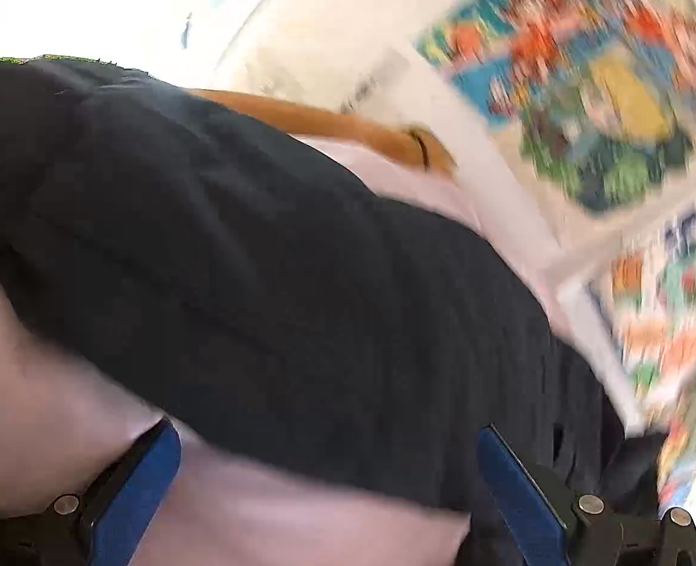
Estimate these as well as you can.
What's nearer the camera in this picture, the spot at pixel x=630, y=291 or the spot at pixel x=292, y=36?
The spot at pixel x=630, y=291

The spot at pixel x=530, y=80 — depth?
Around 51.2 centimetres

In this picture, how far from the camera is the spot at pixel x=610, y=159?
Around 47.6 centimetres

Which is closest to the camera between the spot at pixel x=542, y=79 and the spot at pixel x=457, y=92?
The spot at pixel x=542, y=79

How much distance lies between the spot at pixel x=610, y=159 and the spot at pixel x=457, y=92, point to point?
Around 29.1 centimetres

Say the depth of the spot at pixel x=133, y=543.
Around 6.3 centimetres

